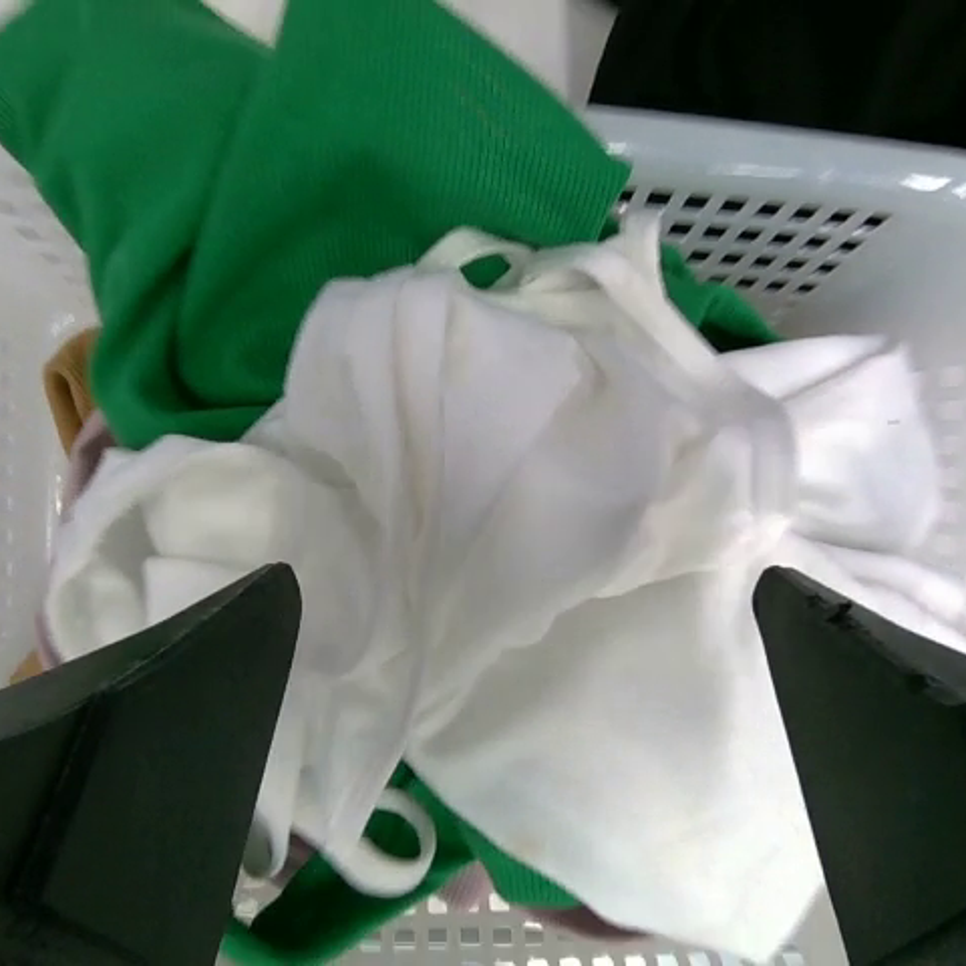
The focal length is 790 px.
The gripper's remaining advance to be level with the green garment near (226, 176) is 75 mm.
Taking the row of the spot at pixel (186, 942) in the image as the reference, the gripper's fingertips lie above it.
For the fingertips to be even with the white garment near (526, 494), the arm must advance 15 mm.
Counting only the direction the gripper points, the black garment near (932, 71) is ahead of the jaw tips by 181 mm.
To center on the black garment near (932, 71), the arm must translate right.
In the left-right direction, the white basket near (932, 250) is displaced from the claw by 113 mm right.
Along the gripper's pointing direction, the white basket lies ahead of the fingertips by 117 mm.
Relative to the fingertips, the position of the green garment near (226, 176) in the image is higher.
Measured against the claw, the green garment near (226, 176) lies left.
